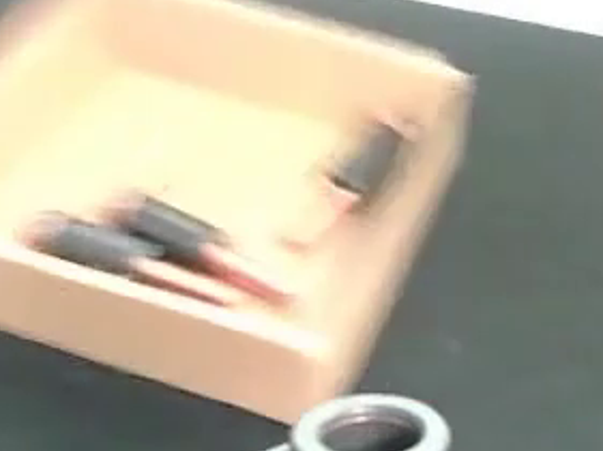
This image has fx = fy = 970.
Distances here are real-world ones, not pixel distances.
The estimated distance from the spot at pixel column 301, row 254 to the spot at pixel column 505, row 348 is 9 cm.
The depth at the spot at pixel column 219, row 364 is 31 cm.
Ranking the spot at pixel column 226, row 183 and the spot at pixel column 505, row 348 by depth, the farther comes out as the spot at pixel column 226, row 183.
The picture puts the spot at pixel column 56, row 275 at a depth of 30 cm.
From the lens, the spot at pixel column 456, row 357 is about 34 cm away.
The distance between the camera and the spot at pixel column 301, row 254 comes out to 37 cm.
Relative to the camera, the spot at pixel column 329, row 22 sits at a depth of 50 cm.
